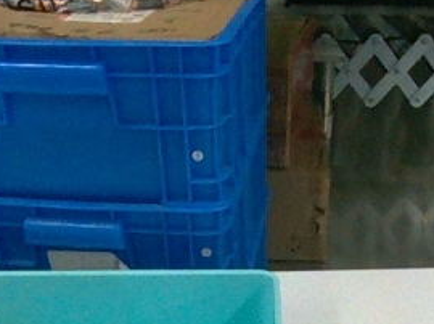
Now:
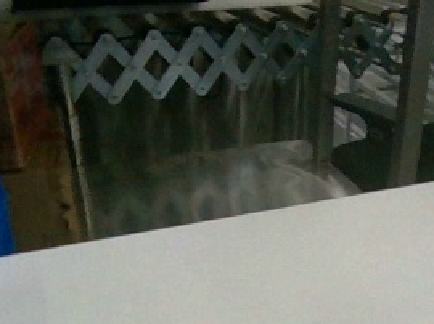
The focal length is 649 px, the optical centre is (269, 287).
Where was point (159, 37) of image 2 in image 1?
[430, 42]
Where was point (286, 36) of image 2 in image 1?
out of view
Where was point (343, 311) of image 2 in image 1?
out of view
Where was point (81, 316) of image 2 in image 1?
out of view
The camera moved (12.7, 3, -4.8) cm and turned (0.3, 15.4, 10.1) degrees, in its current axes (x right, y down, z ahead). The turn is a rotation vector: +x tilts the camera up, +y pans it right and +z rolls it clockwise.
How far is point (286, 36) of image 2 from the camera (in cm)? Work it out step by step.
Match in image 1: out of view, so can't triangulate
Estimated depth ~ 166.6 cm
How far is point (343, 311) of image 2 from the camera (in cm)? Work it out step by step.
Match in image 1: out of view, so can't triangulate
Estimated depth ~ 59.1 cm
